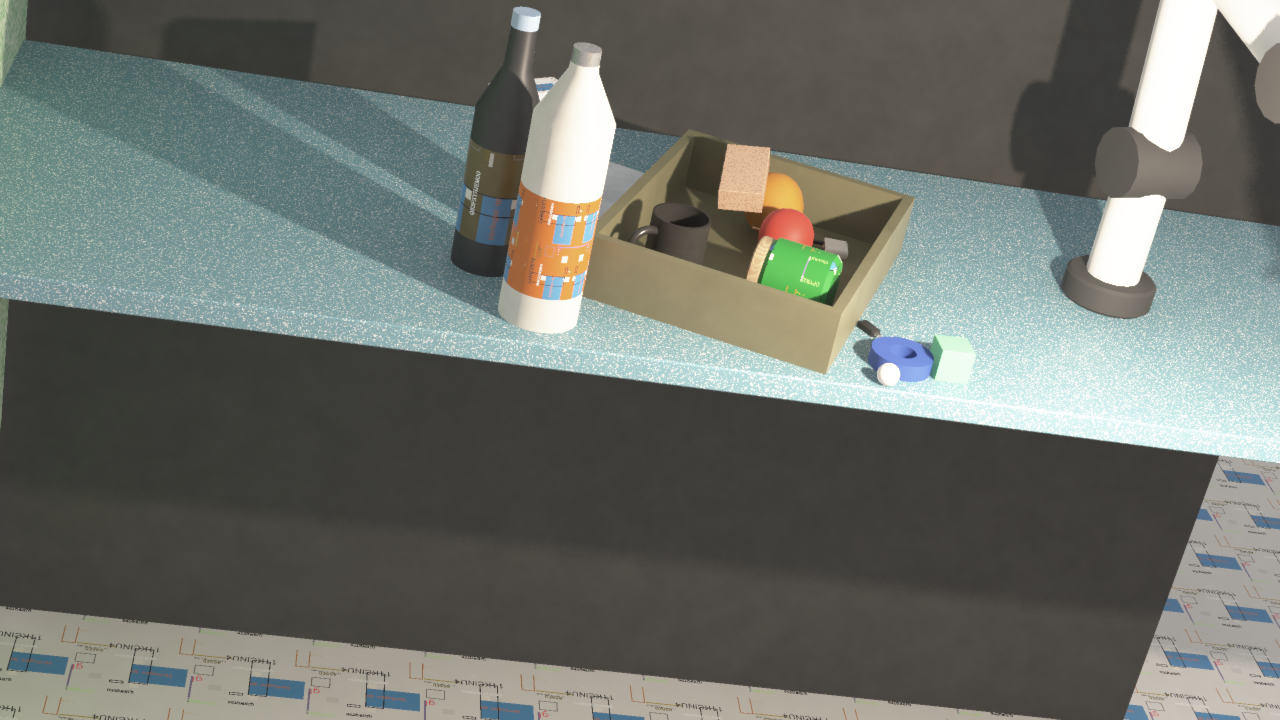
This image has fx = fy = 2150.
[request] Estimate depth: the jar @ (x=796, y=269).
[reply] 7.9 ft
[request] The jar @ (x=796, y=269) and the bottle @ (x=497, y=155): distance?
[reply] 1.2 ft
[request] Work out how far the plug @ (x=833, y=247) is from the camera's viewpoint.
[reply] 8.6 ft
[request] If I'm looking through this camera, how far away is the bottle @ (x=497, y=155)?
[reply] 7.7 ft
